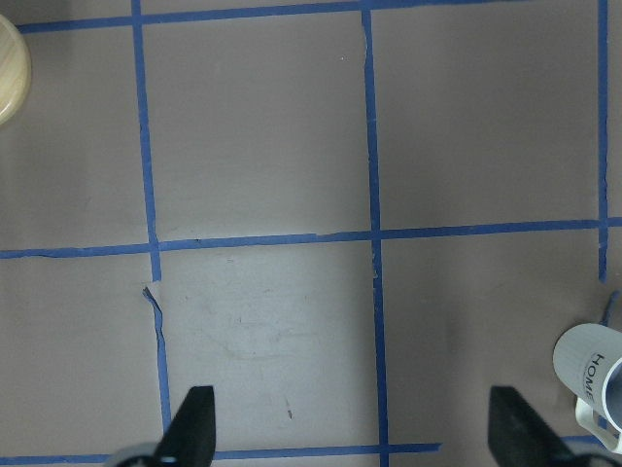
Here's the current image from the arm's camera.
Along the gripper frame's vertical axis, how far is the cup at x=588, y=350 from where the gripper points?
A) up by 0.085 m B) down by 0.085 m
B)
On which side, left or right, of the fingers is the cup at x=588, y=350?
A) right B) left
A)
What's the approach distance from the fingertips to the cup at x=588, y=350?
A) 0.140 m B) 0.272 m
B)
